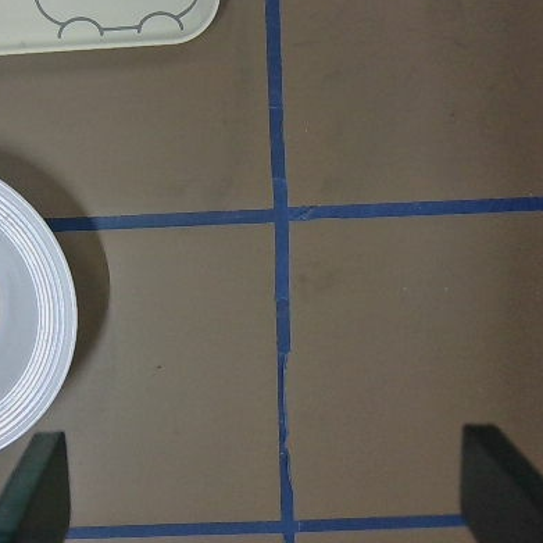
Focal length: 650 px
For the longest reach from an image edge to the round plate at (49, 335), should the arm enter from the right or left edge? right
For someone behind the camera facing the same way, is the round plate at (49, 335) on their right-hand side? no
